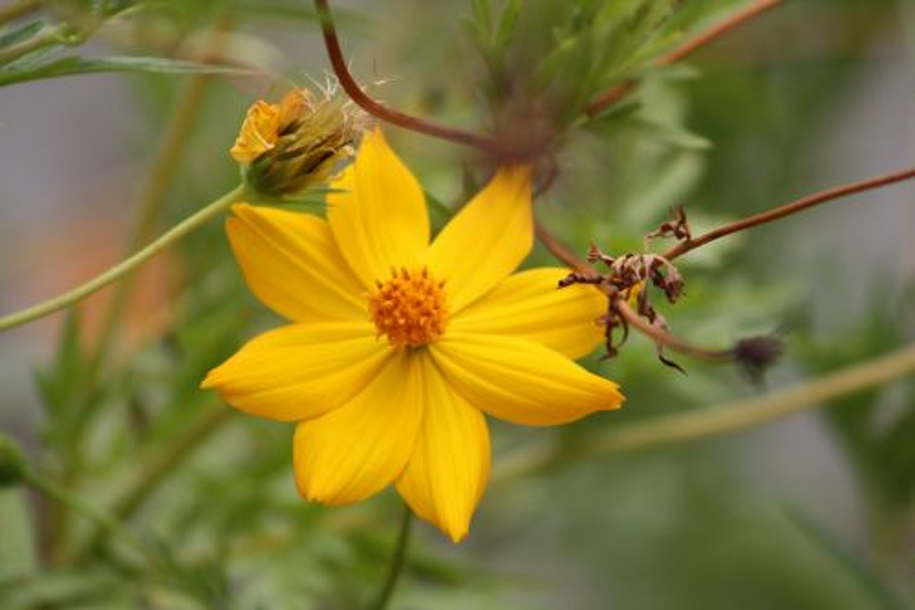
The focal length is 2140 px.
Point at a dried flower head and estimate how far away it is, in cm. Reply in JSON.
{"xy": [297, 141], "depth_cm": 26.8}
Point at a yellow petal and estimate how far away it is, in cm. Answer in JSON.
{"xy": [520, 380], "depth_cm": 26.6}
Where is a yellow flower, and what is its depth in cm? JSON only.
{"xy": [409, 336], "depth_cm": 27.8}
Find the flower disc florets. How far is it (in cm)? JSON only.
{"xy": [409, 308], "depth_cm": 27.7}
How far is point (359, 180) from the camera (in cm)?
27.8
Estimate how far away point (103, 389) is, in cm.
37.1
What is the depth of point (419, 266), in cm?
28.3
